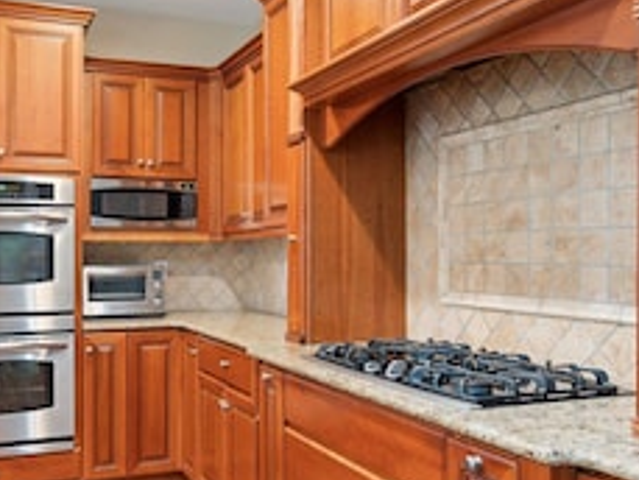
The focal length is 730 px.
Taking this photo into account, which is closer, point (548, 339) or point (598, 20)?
point (598, 20)

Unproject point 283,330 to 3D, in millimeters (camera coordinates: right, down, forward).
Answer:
(-180, 422, 3333)

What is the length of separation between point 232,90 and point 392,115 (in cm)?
150

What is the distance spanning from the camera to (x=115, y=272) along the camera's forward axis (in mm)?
3908

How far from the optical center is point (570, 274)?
2164 millimetres

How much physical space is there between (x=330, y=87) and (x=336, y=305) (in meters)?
0.80

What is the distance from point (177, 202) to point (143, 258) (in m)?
0.51

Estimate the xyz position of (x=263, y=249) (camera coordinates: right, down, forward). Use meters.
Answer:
(-0.35, 0.07, 4.29)

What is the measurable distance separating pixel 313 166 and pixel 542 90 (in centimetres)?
85

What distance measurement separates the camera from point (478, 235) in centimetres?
252

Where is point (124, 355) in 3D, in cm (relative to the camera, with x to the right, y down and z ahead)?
(-103, 61, 373)

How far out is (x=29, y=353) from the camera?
3.52 metres

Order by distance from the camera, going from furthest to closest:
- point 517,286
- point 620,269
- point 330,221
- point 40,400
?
point 40,400, point 330,221, point 517,286, point 620,269

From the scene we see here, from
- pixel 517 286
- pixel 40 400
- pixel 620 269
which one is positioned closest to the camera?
pixel 620 269

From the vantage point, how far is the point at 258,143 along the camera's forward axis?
3.79 m

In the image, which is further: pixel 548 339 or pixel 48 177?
pixel 48 177

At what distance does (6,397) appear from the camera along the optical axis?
3.47 metres

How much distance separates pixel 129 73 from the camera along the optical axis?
4.14 metres

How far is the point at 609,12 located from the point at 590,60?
0.50 meters

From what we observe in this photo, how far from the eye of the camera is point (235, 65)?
159 inches

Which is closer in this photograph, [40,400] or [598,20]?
[598,20]

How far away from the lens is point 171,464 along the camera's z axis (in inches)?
148

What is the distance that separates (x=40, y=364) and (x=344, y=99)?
81.6 inches
